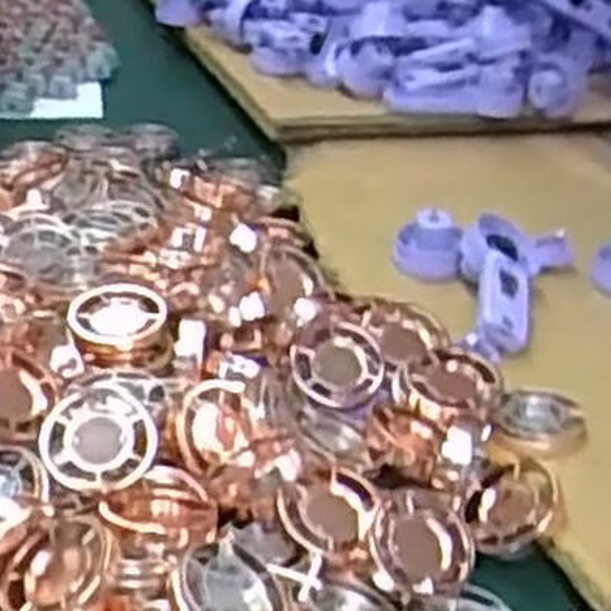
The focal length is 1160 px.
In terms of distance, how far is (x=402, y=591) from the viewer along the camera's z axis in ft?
1.25

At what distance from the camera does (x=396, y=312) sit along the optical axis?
515 millimetres

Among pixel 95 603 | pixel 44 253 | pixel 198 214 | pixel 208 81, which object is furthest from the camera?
pixel 208 81

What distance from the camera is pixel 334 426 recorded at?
1.465 feet

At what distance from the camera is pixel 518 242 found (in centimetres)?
58.3

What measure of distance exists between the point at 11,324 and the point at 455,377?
7.23 inches

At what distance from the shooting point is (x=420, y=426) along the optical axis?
46.0 cm

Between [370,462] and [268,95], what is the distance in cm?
41.4

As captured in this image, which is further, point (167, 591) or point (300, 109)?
point (300, 109)

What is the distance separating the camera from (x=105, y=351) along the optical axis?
0.47 meters

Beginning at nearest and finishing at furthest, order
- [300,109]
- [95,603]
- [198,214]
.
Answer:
[95,603]
[198,214]
[300,109]

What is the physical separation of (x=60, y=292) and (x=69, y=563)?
0.17m

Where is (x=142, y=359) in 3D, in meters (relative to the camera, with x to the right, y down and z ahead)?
(-0.066, 0.022, 0.468)

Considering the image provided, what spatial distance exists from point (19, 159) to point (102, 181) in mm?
91

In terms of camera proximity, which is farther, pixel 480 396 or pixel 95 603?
pixel 480 396

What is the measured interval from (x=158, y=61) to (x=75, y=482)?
58.0cm

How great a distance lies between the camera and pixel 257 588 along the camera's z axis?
0.37 m

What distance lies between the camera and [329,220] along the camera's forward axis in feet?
2.16

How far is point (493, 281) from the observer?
21.40 inches

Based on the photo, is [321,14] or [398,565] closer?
[398,565]

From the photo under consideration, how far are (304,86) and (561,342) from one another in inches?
12.54

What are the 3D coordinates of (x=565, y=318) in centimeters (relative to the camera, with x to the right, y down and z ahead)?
(12.8, 0.7, 57.5)

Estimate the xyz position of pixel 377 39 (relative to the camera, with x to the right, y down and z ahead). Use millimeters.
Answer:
(48, -175, 779)
